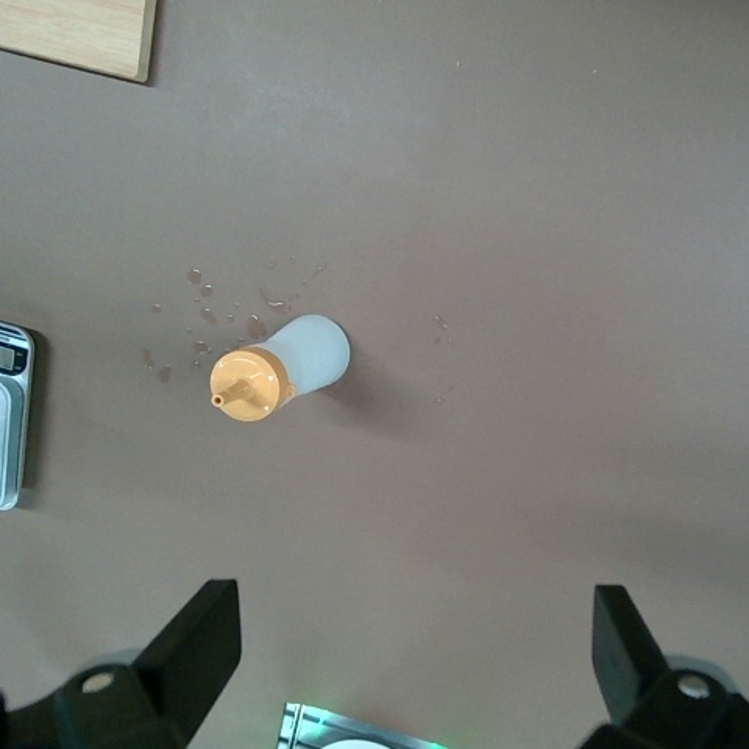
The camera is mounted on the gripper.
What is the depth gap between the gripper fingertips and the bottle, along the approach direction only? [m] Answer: 0.325
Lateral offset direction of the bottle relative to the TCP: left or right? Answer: left
